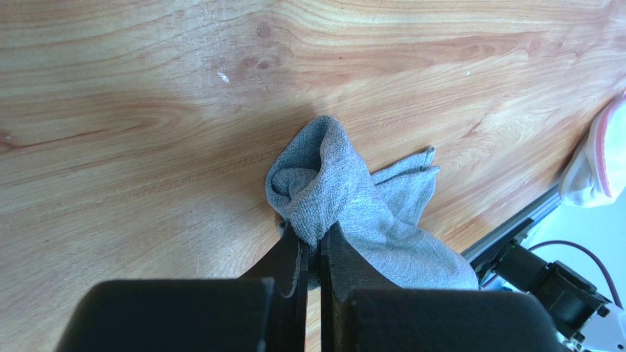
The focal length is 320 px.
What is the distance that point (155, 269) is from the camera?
0.130m

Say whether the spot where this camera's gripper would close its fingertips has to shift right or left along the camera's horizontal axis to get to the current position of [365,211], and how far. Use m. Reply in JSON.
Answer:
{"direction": "right", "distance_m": 0.027}

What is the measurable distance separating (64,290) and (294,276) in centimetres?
9.2

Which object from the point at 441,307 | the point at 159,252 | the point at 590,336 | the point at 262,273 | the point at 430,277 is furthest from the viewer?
the point at 590,336

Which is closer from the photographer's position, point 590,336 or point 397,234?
point 397,234

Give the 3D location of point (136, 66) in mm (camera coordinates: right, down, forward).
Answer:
(-51, -32, 89)

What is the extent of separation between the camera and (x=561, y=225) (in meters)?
0.731

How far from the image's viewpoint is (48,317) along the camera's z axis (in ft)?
0.370

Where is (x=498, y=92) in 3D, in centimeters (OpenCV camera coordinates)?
(13.6, -6.5, 23.7)

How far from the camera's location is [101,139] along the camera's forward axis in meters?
0.094

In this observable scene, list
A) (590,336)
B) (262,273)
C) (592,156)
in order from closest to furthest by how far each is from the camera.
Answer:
(262,273) < (590,336) < (592,156)

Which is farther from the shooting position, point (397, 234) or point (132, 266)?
point (397, 234)

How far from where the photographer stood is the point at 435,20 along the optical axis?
154 millimetres

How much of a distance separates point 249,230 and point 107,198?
2.49 inches

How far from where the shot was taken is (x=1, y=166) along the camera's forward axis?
0.271 ft

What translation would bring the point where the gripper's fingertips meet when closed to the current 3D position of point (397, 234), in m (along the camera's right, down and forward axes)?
(0.051, 0.016, 0.050)

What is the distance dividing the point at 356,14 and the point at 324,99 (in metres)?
0.036

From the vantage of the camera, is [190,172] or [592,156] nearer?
[190,172]

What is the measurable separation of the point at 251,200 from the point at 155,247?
1.68 inches

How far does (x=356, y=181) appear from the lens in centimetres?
14.1

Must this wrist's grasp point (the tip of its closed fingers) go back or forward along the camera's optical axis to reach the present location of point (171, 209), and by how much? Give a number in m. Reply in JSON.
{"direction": "back", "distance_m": 0.029}

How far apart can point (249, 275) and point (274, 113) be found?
7.1cm

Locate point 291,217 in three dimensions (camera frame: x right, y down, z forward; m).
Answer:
(-0.009, 0.014, 0.114)

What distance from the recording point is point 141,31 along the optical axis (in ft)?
0.281

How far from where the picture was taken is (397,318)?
3.1cm

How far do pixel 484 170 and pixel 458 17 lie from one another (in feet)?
0.612

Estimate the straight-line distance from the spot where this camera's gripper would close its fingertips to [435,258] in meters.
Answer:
0.087
